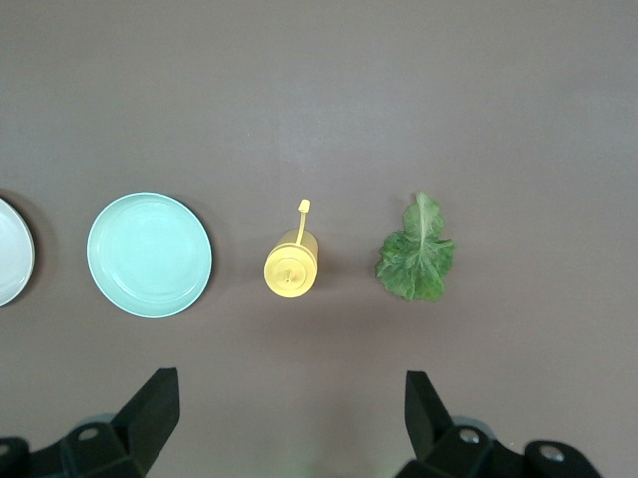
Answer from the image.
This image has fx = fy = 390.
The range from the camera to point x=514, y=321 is 62.7 cm.
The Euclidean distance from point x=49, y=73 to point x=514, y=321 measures 83.3 cm.
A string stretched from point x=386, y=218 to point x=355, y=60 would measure 24.3 cm.
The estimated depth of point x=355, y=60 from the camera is 57.5 cm.
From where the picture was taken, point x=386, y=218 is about 60.9 cm away.
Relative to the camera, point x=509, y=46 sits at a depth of 56.6 cm.
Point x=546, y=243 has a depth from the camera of 60.8 cm.
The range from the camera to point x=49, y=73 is 58.7 cm.
